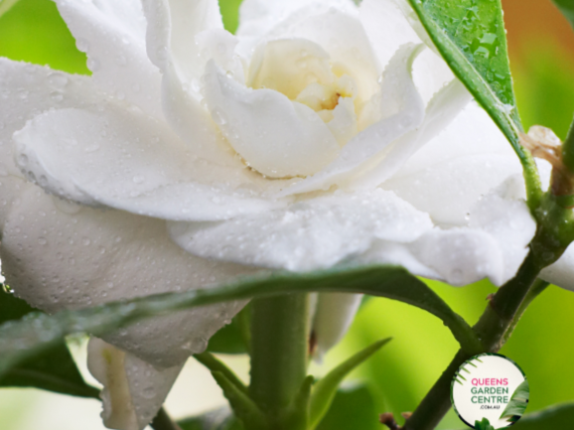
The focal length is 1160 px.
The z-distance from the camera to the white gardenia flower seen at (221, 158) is 172mm.
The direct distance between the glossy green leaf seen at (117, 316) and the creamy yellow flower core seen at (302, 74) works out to 63mm.
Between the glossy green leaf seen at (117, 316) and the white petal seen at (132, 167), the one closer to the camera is the glossy green leaf.
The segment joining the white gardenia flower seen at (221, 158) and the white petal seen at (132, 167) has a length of 15mm.
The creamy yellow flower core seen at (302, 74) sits 183mm from the camera.
